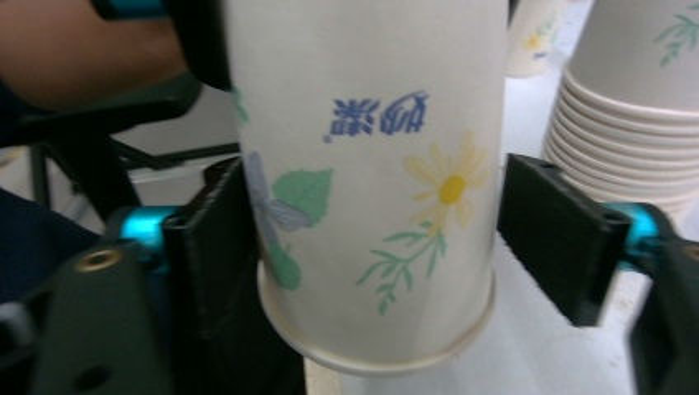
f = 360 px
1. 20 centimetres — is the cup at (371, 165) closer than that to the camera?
Yes
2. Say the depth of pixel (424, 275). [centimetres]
It's 8.2 centimetres away.
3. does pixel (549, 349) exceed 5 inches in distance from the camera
Yes
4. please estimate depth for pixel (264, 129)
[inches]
The camera is 2.9 inches from pixel (264, 129).
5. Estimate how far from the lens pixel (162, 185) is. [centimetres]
137.7 centimetres, roughly.
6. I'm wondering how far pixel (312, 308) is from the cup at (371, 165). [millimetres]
I'd say 42 millimetres.
